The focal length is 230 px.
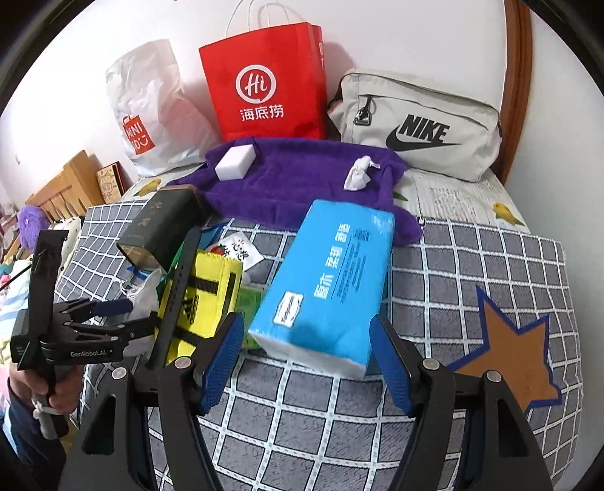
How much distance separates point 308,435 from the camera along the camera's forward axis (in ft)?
0.480

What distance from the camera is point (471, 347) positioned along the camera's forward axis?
17.3cm

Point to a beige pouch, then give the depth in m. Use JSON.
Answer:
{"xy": [415, 125], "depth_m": 0.326}

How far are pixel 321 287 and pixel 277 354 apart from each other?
6.8cm

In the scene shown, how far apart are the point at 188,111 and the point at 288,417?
56.2 centimetres

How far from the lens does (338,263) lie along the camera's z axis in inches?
7.19

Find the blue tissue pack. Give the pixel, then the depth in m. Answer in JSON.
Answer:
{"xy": [332, 280], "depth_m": 0.173}

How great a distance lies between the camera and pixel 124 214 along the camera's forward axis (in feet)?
1.169

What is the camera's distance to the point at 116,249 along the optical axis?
1.015 ft

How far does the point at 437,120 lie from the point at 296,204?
30.4cm

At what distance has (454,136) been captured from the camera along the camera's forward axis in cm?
31.3

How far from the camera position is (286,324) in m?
0.156

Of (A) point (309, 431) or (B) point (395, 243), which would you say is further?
(B) point (395, 243)

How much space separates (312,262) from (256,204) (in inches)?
5.45

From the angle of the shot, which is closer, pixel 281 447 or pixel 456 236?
pixel 281 447

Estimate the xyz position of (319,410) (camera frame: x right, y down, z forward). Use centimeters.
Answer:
(1.0, 12.5, 15.9)

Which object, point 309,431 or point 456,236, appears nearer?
point 309,431

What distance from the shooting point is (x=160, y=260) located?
24.2cm

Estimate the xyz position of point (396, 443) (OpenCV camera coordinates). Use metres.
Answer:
(0.068, 0.140, 0.122)

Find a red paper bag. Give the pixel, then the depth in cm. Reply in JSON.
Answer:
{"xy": [264, 83], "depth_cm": 34.6}

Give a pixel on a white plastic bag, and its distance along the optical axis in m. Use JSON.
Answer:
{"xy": [151, 110], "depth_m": 0.318}
